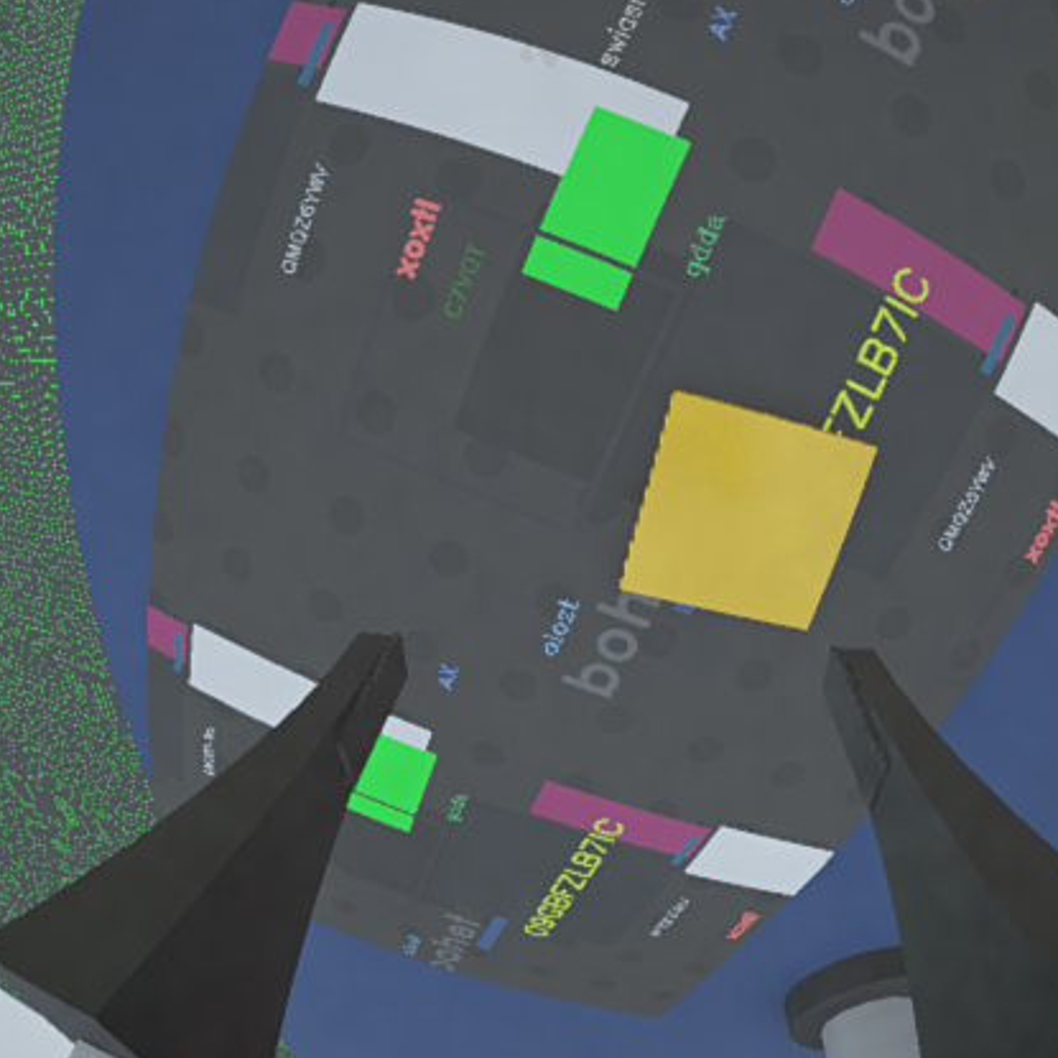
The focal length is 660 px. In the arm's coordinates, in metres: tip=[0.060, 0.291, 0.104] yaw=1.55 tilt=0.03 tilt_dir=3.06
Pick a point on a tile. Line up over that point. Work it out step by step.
Tile: at (743, 511)
Going straight down, the gripper lands at: (619, 534)
Offset right in the image ≈ 0.033 m
Offset up in the image ≈ 0.010 m
Image right, in the arm's axes = (cos(yaw), sin(yaw)) = (cos(1.55), sin(1.55)) = (0.021, 1.000)
Image up, in the arm's axes = (-sin(yaw), cos(yaw)) = (-1.000, 0.021)
Move = offset right × image right + offset up × image up = 0.033 × (0.021, 1.000) + 0.010 × (-1.000, 0.021) = (-0.009, 0.033) m
New position = tip + move = (0.060, 0.291) + (-0.009, 0.033) = (0.051, 0.324) m
Length of the move = √((-0.009)² + 0.033²) = 0.034 m
Already lined up (within 0.02 m)? 0.034 ≥ 0.02, so no
